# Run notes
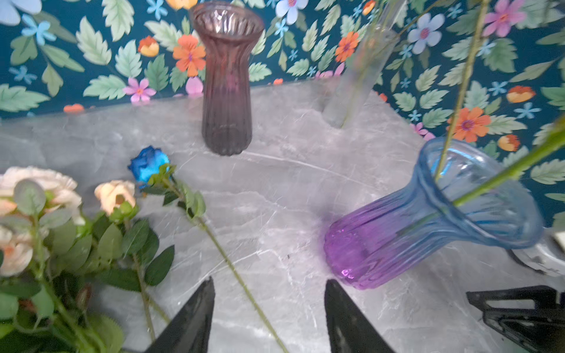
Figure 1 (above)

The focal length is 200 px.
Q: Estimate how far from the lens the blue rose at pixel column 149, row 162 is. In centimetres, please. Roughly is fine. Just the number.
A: 30
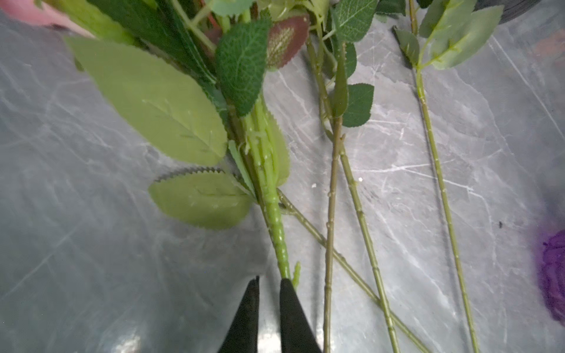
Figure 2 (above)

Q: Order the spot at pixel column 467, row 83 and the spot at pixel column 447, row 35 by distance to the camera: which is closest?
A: spot at pixel column 447, row 35
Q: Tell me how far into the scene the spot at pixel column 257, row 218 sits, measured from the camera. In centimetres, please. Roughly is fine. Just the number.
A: 12
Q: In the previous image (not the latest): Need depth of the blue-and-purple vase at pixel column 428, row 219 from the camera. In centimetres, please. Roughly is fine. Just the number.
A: 17
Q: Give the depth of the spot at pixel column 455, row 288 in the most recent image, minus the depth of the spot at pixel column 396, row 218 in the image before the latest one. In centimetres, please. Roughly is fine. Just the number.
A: -5
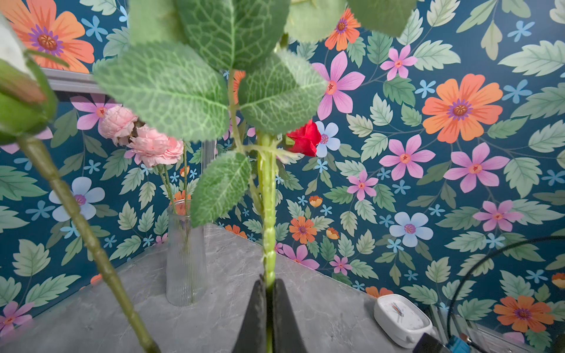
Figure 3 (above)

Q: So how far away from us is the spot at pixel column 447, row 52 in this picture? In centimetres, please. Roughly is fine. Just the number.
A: 38
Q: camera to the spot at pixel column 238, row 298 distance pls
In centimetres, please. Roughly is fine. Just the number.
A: 45
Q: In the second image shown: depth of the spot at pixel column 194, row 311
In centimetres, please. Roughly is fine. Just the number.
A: 10
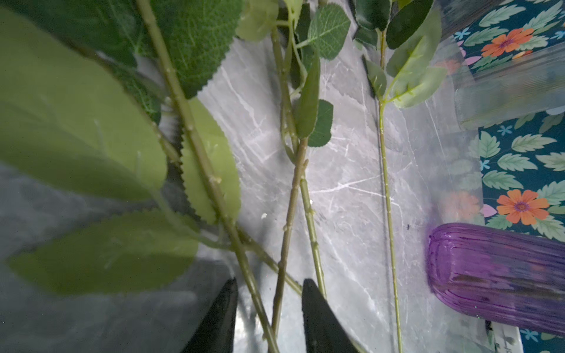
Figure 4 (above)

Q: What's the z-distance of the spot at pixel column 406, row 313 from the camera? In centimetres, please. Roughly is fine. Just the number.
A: 21
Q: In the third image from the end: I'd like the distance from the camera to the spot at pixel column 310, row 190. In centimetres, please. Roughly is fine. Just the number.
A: 13
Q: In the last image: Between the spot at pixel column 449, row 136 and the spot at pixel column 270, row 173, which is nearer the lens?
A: spot at pixel column 270, row 173
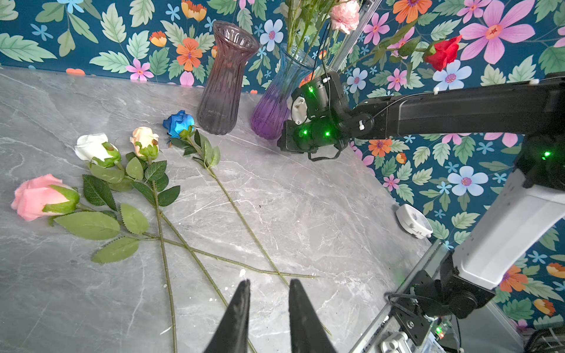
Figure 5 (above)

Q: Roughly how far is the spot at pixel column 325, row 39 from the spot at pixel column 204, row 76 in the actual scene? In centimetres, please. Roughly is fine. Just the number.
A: 47
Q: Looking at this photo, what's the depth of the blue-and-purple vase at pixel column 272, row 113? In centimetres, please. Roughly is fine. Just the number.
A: 55
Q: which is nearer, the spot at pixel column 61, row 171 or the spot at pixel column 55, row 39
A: spot at pixel column 61, row 171
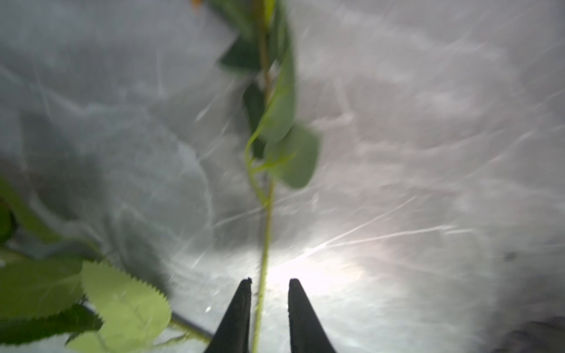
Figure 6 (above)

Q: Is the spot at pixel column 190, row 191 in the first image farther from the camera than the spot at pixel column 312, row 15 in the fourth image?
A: Yes.
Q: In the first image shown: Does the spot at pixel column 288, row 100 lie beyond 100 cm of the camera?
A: No.
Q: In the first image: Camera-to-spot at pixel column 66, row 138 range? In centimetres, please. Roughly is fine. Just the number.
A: 37
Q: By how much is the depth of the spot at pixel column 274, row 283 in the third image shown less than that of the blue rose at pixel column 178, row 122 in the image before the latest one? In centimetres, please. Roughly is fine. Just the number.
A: 33
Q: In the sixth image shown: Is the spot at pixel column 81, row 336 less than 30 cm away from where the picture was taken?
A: Yes.
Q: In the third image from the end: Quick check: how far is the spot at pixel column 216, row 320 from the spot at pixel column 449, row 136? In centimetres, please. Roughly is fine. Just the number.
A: 49
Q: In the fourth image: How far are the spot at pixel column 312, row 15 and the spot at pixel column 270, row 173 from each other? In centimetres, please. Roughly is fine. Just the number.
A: 9
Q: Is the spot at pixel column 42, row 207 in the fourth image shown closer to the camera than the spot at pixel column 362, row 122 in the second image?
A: Yes.
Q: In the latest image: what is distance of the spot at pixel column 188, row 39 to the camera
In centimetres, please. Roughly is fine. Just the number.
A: 11
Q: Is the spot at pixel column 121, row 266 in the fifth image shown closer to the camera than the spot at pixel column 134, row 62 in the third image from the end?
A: No.
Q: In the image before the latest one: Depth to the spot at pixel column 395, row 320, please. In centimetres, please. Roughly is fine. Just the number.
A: 42
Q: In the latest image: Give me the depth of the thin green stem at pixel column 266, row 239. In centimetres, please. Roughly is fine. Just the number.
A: 13
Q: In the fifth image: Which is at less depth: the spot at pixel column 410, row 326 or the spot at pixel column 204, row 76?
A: spot at pixel column 410, row 326
